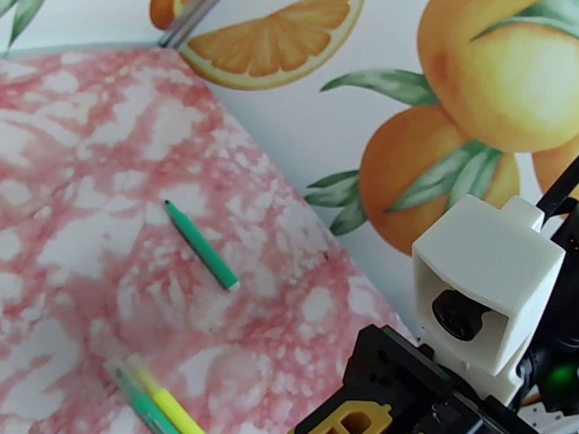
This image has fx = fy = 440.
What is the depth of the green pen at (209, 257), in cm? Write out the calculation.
Physical size ≈ 12.0 cm
Endpoints: (165, 201), (234, 288)
Size in the image = √((234 − 165)² + (288 − 201)²) = 111 px
Depth = focal length × physical size ÷ size in the image = 440 × 12.0 ÷ 111 = 47.6 cm
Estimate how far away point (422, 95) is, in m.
0.611
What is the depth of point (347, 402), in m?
0.168
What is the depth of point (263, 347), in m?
0.453
